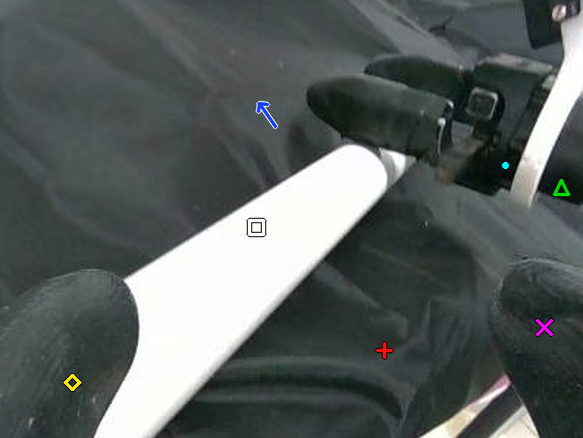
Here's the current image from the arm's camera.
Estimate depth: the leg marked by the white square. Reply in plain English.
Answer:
Its depth is about 19.3 centimetres.
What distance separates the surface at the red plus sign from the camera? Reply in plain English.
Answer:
Around 22.3 centimetres.
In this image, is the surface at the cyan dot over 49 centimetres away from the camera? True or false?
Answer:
false
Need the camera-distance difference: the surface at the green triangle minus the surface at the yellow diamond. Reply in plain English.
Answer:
The surface at the green triangle sits 19.2 centimetres further back.
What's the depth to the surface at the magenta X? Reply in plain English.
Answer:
Approximately 8.7 centimetres.
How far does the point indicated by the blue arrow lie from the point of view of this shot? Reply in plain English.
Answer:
The camera is 32.3 centimetres from the point indicated by the blue arrow.
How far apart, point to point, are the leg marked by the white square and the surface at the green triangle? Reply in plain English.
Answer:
~14.5 centimetres
